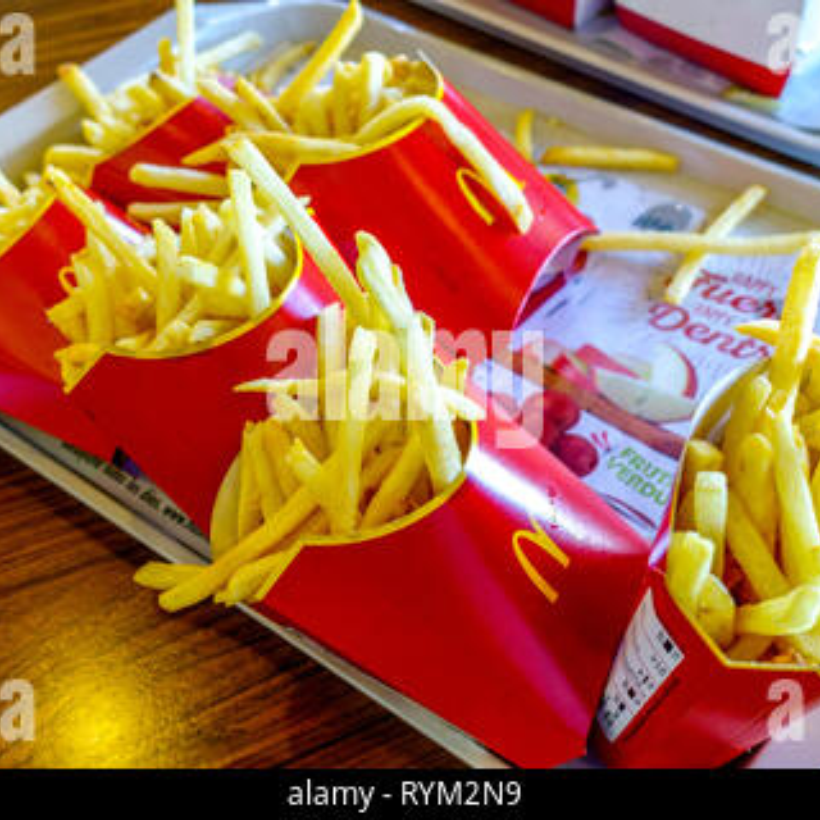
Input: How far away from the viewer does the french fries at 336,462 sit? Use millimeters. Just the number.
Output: 398
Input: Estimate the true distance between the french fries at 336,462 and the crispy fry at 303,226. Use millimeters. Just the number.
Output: 74
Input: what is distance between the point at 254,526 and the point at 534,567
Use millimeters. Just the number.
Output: 90
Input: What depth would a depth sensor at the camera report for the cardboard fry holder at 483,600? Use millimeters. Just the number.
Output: 408
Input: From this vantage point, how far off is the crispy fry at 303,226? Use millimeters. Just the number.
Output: 421
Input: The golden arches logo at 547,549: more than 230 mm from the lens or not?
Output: Yes
